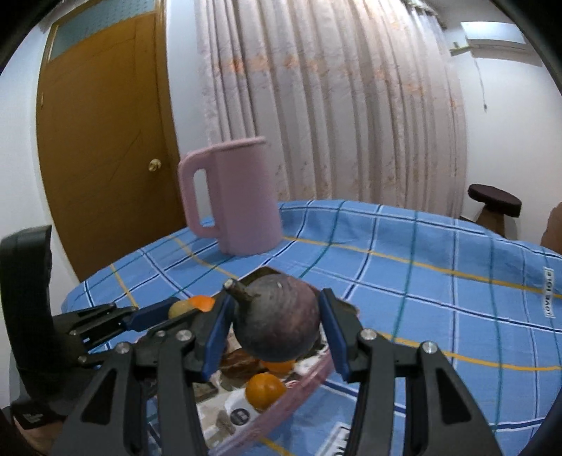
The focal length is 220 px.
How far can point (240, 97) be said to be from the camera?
31.77 inches

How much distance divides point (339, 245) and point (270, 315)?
313 mm

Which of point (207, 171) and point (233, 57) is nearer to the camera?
point (207, 171)

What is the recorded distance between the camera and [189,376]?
61mm

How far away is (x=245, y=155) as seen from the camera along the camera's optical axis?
1.116 feet

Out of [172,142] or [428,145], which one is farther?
[428,145]

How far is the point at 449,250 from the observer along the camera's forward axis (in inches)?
10.51

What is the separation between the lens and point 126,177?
0.808m

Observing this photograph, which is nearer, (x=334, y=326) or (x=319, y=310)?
(x=334, y=326)

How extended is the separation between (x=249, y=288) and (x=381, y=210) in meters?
0.353

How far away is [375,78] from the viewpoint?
0.923 metres

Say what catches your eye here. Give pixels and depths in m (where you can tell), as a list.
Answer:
- dark purple mangosteen (278,326): 0.095 m
- stool (492,201)

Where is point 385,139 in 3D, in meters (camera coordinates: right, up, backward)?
(0.695, 0.627, -1.106)

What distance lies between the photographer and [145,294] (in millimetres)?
314

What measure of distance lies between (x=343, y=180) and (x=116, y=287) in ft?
4.001

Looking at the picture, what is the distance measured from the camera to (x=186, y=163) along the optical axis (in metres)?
0.320

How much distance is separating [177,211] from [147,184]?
8.72 inches

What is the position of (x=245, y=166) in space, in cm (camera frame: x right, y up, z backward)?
(-4.9, 12.6, -34.9)
